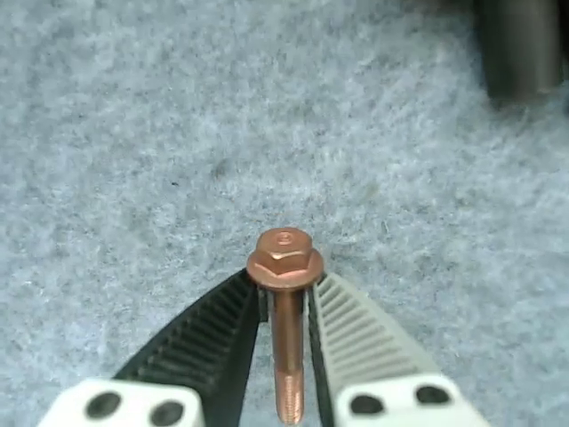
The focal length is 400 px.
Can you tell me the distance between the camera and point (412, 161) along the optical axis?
0.408 ft

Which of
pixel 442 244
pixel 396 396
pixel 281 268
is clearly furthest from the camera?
pixel 442 244

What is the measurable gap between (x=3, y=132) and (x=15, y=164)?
0.034 ft

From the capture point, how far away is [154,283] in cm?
14.8

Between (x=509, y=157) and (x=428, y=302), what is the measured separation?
2.15 inches

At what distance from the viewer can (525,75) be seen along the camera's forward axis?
101 mm

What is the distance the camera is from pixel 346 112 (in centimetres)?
12.1

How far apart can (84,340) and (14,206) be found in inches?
2.27

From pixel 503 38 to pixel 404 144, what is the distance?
36 mm

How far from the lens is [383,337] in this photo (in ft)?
0.291

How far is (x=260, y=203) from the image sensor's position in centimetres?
13.3

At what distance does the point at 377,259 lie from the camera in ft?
0.449

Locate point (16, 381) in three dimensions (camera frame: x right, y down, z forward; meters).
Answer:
(-0.115, 0.071, 0.171)

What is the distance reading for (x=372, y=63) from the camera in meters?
0.115

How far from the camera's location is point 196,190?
0.438 ft

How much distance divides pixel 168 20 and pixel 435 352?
0.142 m

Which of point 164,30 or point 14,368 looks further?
point 14,368

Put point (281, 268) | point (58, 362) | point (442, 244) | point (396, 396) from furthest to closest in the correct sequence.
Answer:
point (58, 362) → point (442, 244) → point (281, 268) → point (396, 396)

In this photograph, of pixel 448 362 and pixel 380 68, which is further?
pixel 448 362

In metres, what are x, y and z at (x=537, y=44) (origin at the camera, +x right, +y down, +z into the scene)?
(0.062, -0.041, 0.098)

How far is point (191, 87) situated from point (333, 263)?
0.241ft

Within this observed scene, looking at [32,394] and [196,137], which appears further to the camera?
[32,394]

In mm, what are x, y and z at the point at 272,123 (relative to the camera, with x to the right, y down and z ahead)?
(-4, -28, 123)
